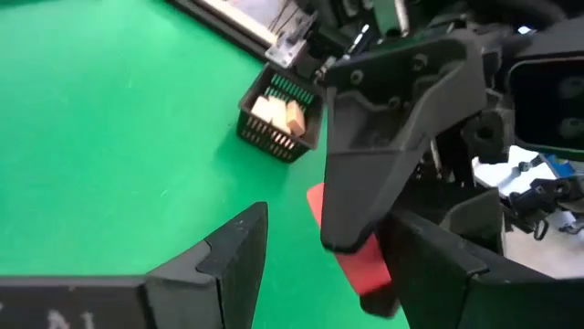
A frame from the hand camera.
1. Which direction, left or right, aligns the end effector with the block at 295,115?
left
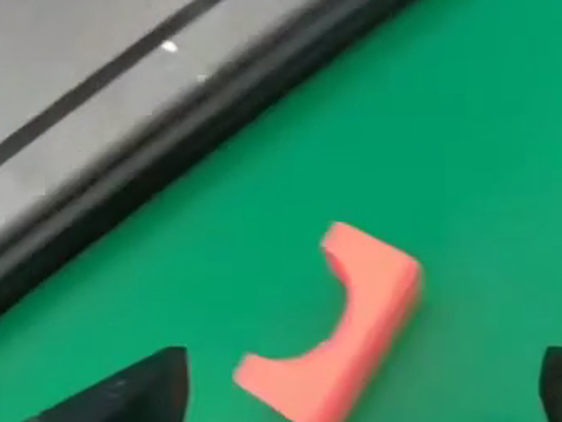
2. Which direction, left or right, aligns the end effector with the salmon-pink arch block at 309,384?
left
